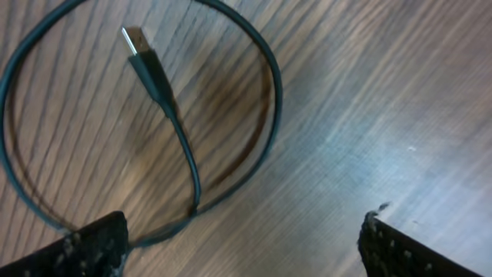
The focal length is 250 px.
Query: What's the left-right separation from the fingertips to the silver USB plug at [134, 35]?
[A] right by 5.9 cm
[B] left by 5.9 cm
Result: B
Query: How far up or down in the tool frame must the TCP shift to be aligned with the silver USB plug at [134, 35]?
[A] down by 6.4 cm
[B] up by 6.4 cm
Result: B
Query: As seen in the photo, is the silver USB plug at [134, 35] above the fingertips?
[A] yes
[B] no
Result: A
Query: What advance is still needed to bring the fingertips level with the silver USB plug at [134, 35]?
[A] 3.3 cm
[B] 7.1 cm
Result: B
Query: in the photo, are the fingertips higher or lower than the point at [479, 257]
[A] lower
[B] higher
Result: B
